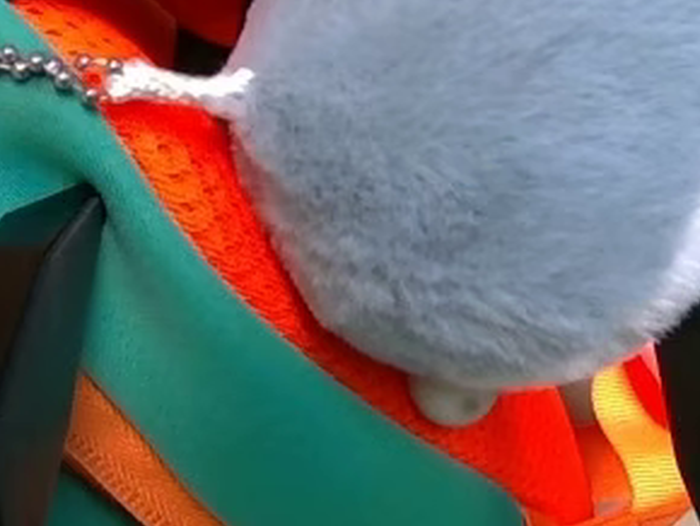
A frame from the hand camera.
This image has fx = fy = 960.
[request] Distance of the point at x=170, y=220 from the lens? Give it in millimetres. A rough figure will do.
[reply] About 117 mm
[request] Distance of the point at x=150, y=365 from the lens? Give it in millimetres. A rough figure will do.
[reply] About 123 mm
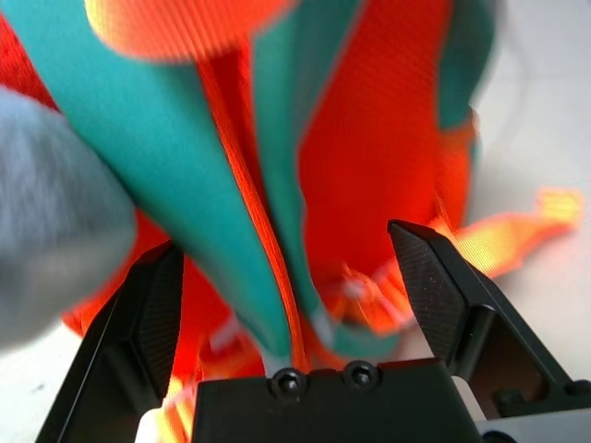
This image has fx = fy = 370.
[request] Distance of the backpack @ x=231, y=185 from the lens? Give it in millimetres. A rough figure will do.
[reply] About 102 mm
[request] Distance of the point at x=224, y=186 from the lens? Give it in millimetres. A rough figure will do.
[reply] About 102 mm
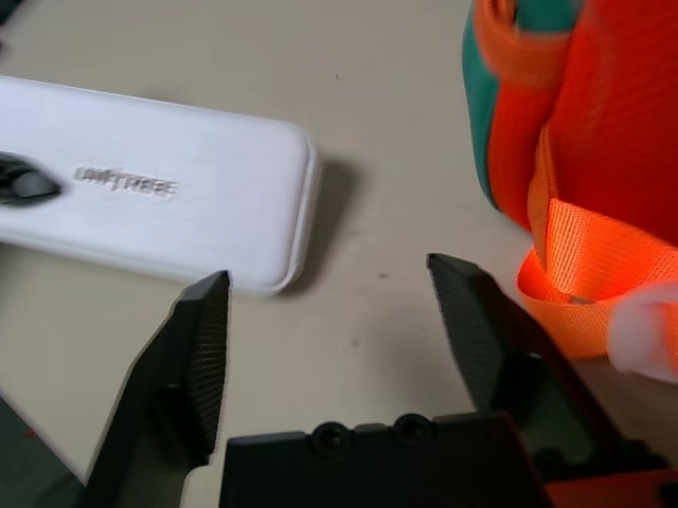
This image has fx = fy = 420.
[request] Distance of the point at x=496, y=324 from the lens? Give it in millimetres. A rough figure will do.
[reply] About 98 mm
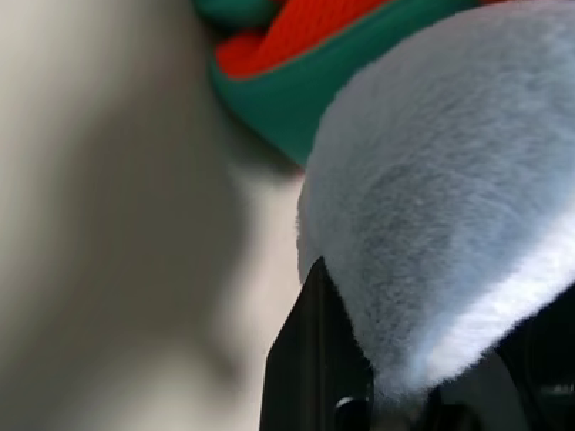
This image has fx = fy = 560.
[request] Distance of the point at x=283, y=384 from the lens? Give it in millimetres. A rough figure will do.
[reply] About 84 mm
